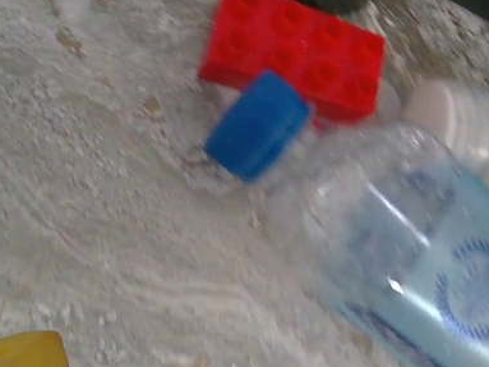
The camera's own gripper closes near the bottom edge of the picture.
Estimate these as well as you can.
What's the along-axis gap between the gripper tips and the blue cap near x=270, y=114? No need to be exact.
6 cm
How far must the fingertips go to be at the blue-capped bottle near x=397, y=235? No need to be exact.
6 cm
